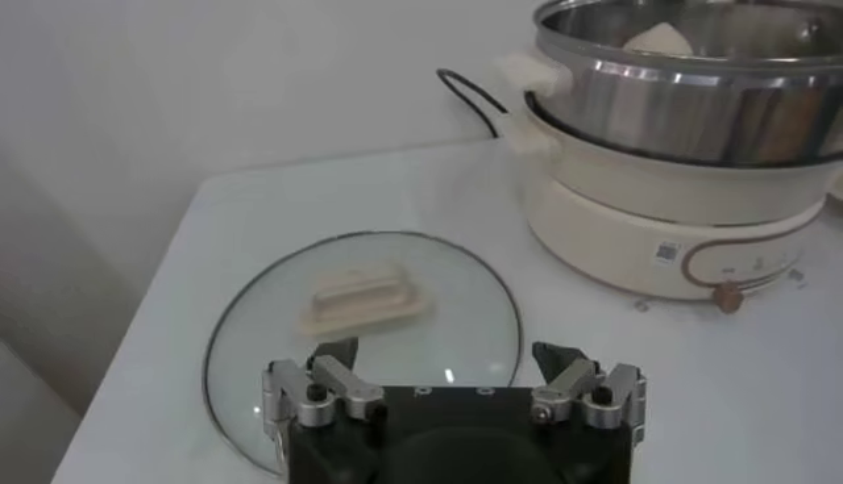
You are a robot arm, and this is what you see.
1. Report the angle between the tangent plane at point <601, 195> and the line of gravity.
8 degrees.
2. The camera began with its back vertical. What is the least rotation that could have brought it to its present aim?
39 degrees.
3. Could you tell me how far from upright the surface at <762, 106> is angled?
1 degree.
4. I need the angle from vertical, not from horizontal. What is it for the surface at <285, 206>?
90 degrees.
